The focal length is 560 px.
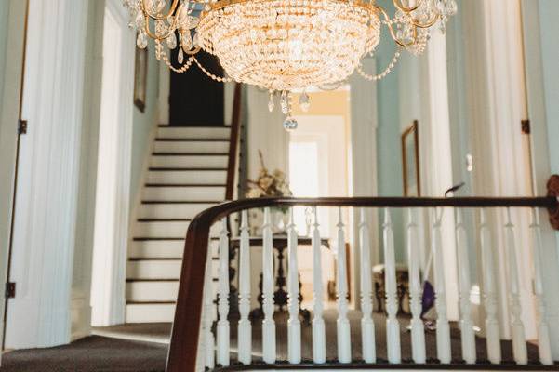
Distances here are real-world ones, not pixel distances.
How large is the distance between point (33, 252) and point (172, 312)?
1671 millimetres

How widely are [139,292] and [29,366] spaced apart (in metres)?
2.34

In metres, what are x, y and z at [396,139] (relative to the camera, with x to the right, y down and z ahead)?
(1.42, -0.57, 6.73)

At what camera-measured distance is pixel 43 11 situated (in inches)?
152

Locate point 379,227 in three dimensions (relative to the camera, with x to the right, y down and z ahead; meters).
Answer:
(1.18, 0.49, 6.57)

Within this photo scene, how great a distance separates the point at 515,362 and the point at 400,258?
348cm

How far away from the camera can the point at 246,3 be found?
8.32ft

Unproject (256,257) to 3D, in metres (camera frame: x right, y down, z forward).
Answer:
(-0.26, 0.79, 6.16)

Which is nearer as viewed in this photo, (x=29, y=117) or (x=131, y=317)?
(x=29, y=117)

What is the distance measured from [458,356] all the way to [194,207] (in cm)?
372

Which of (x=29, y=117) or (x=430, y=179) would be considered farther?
(x=430, y=179)

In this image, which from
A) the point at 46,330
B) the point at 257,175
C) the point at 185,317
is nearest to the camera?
the point at 185,317

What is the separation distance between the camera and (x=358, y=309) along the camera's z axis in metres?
6.42

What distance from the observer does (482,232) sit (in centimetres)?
304

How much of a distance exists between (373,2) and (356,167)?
4.00 m

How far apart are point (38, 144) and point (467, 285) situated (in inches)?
112

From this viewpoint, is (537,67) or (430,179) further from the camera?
(430,179)

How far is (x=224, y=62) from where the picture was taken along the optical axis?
2816mm

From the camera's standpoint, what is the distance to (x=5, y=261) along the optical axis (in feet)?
9.96

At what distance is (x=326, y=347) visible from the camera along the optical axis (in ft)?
11.5

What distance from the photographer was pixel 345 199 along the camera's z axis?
302 centimetres

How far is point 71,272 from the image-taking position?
385 cm

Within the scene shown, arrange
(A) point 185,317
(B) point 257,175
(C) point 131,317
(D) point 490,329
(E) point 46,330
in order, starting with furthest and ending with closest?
(B) point 257,175, (C) point 131,317, (E) point 46,330, (D) point 490,329, (A) point 185,317
